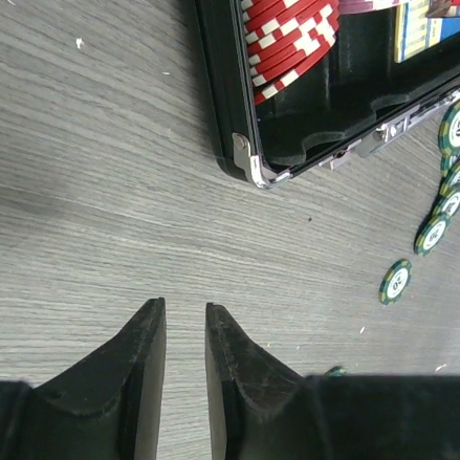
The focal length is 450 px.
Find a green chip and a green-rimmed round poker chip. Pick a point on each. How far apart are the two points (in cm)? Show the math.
Green chip: at (395, 282), depth ~ 36.0 cm
Green-rimmed round poker chip: at (433, 233), depth ~ 36.0 cm
Difference across the image ~ 5.0 cm
Depth difference = 36.0 - 36.0 = 0.0 cm
Total distance = sqrt(difference across the image**2 + depth difference**2) = sqrt(5.0**2 + 0.0**2) = 5.0 cm
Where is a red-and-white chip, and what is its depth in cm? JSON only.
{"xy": [284, 36], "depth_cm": 15.1}
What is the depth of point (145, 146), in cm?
18.3
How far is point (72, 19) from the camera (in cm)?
14.8
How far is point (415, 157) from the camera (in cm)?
31.1
